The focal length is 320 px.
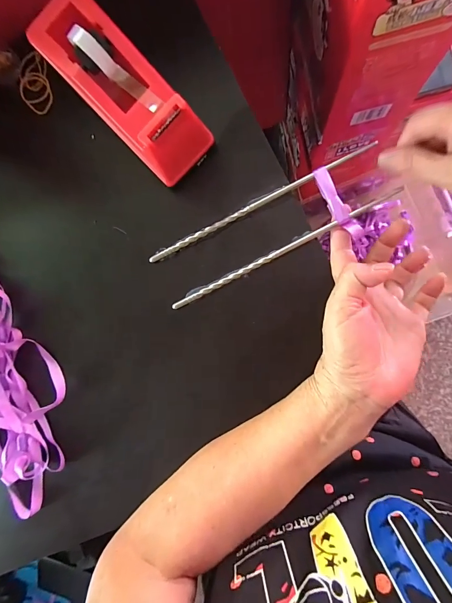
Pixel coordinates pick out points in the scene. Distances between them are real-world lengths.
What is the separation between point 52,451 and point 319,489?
0.27 metres

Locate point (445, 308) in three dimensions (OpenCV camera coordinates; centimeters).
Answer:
(49.2, 1.6, 71.2)

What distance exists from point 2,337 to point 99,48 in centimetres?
27.2

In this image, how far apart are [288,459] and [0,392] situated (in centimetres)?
28.7

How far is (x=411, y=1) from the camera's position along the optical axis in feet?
0.80

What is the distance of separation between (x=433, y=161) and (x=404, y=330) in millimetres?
127

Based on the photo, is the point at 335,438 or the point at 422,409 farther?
the point at 422,409

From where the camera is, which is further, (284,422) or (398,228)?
(398,228)

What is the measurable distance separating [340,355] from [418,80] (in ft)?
1.12

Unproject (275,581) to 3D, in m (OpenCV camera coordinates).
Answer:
(0.033, 0.188, 0.213)

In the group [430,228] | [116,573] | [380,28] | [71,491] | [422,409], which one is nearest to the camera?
[116,573]

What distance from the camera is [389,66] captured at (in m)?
0.31

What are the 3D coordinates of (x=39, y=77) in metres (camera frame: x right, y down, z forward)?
(-0.194, -0.233, 0.331)

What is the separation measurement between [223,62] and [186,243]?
0.17 metres

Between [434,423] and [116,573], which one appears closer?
[116,573]

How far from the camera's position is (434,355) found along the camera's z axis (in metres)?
0.97

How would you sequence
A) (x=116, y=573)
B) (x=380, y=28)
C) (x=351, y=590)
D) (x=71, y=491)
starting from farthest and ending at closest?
(x=71, y=491)
(x=380, y=28)
(x=116, y=573)
(x=351, y=590)

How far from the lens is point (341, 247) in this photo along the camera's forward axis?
0.904 feet

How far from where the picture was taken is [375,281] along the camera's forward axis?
0.718 ft

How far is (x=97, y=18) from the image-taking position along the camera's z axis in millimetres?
245

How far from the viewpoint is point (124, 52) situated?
24.6 centimetres

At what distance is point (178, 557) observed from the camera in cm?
23.0

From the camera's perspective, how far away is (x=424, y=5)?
0.820ft
